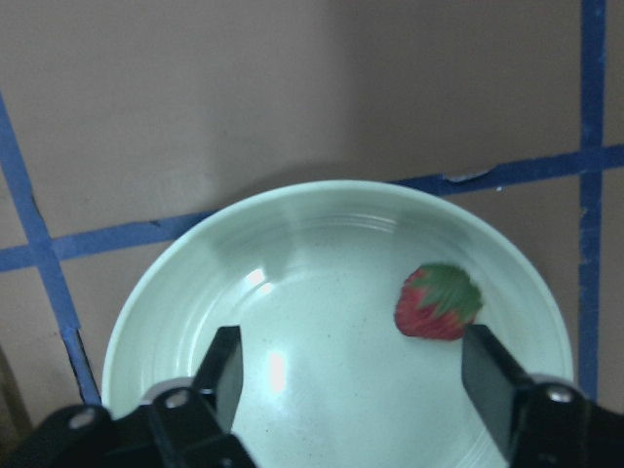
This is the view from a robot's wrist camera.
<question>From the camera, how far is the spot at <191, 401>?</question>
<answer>Approximately 10.6 cm</answer>
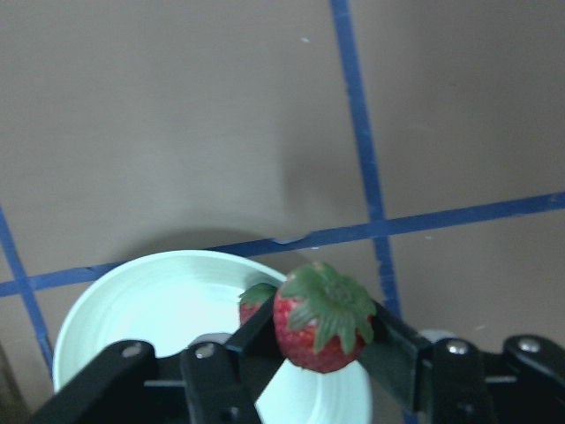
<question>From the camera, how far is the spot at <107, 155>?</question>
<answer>Approximately 24.8 cm</answer>
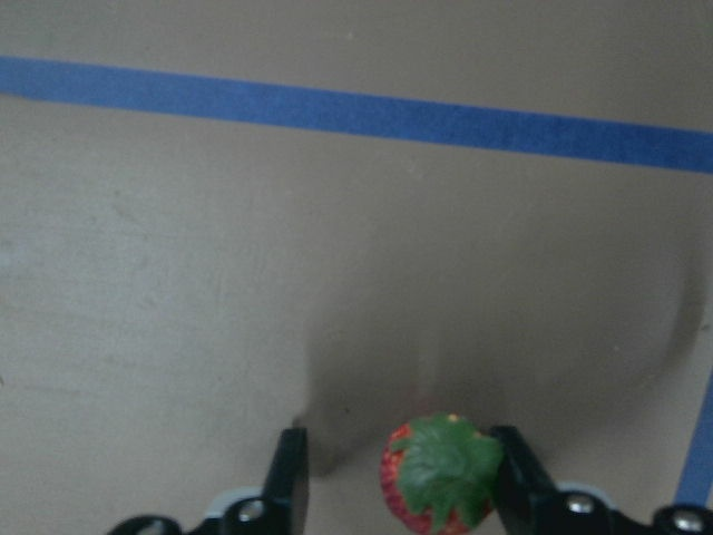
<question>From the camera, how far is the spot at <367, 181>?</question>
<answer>Approximately 13.8 cm</answer>
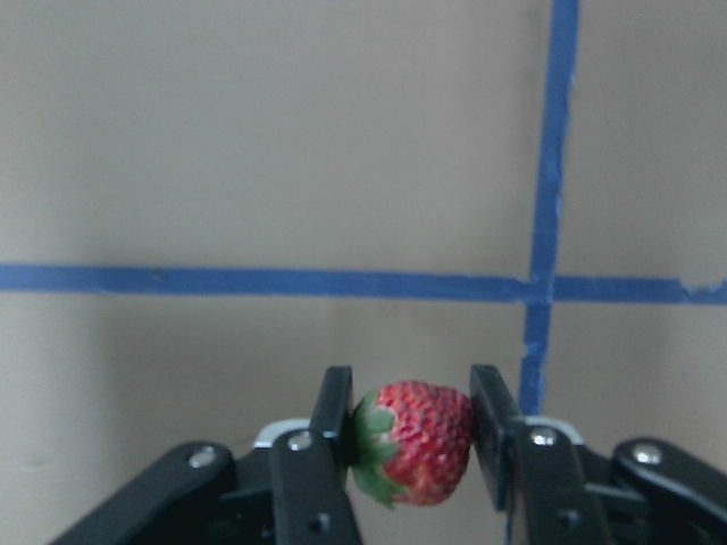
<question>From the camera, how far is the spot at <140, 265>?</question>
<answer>Approximately 18.7 cm</answer>
